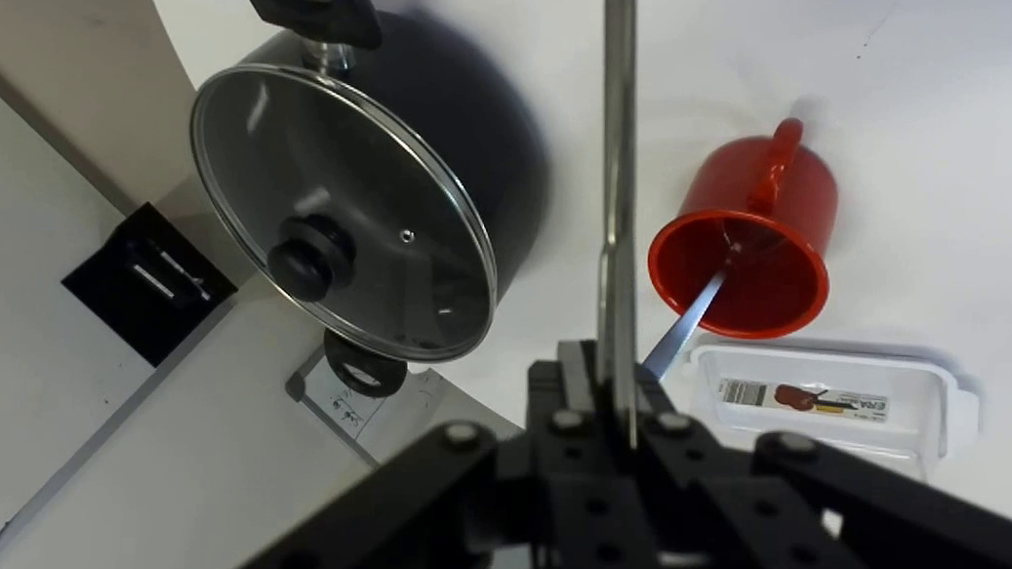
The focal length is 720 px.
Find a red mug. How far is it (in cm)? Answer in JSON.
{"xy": [763, 194], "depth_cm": 35.6}
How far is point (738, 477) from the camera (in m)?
0.109
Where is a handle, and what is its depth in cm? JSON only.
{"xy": [325, 12], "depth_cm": 36.0}
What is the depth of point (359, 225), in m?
0.445
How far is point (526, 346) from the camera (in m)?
0.647
